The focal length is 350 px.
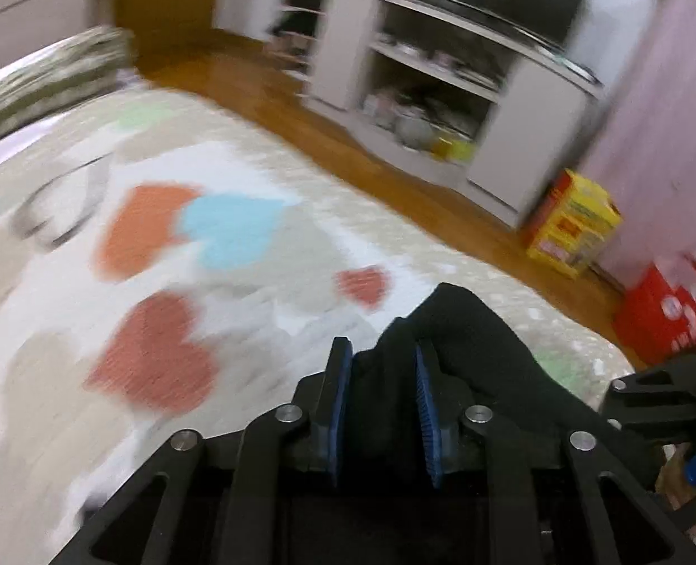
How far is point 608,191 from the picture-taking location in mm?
1013

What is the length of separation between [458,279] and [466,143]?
116.0 centimetres

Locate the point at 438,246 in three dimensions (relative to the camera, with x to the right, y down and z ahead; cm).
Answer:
(9.2, -3.6, 34.1)

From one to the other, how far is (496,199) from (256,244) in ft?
4.05

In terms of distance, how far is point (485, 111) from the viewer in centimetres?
130.9

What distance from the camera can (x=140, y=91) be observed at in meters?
0.41

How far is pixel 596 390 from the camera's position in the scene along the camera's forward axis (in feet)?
0.81

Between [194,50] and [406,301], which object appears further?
[194,50]

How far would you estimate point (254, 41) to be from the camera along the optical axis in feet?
7.02

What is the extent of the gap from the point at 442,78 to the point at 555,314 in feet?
3.62

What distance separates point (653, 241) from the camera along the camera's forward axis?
96.3cm

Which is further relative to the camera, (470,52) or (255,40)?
(255,40)

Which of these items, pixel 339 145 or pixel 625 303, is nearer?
pixel 625 303

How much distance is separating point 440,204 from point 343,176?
0.40m

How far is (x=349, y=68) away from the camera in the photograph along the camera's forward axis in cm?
130.9

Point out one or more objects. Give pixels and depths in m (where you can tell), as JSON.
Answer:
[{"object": "TV stand", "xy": [541, 97], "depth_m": 0.931}, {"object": "bed", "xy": [49, 350]}]

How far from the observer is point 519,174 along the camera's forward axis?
3.751 feet

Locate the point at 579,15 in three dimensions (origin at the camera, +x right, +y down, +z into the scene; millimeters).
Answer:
(971, -1159, 890)
